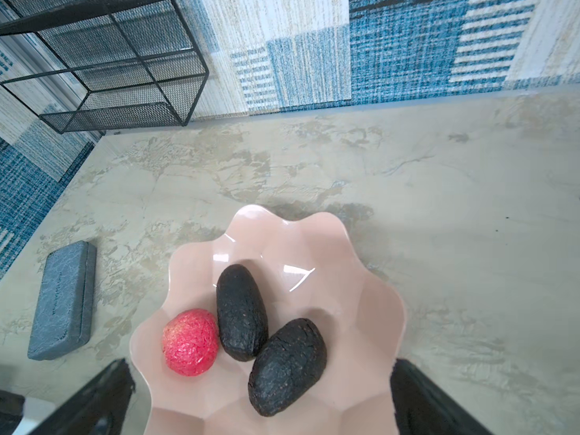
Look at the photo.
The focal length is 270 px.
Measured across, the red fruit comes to 53 millimeters.
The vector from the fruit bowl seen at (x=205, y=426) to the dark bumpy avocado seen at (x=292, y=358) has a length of 104 millimeters.
